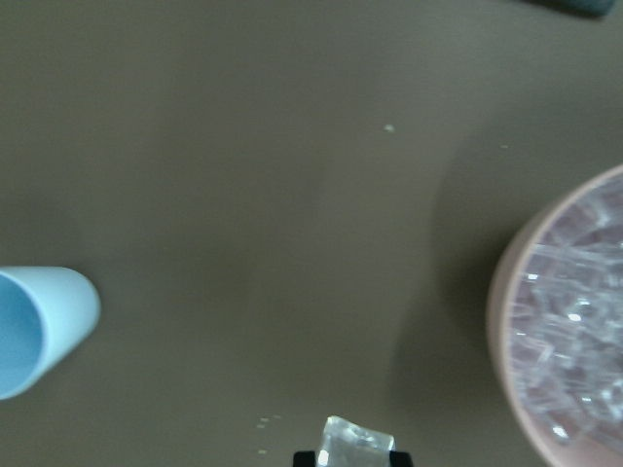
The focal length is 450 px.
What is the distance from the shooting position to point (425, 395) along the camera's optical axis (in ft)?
1.086

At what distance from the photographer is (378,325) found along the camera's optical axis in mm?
331

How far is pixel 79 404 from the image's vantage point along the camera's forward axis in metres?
0.349

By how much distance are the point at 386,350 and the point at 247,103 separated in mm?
208

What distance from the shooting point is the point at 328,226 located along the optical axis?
33.0 centimetres

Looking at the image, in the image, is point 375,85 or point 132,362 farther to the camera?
point 132,362

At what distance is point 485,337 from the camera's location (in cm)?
32.6

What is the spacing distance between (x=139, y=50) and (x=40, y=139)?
10.2 cm

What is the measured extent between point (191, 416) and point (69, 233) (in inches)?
6.60

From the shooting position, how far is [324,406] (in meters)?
0.336

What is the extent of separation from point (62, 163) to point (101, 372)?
162 millimetres

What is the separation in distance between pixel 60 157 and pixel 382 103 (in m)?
0.244

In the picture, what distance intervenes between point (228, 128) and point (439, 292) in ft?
0.641

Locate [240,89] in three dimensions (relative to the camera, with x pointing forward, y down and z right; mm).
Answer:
(329, -104, -53)

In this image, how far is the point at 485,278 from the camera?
324 millimetres

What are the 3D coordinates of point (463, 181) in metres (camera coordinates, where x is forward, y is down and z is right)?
(0.322, -0.036, 0.108)

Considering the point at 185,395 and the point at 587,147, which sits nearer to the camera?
the point at 587,147

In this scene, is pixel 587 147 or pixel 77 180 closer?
pixel 587 147

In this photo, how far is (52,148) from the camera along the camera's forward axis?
0.340 metres

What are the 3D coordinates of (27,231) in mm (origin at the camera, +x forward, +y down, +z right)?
(345, -1, -219)

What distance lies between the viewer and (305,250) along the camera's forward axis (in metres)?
0.332
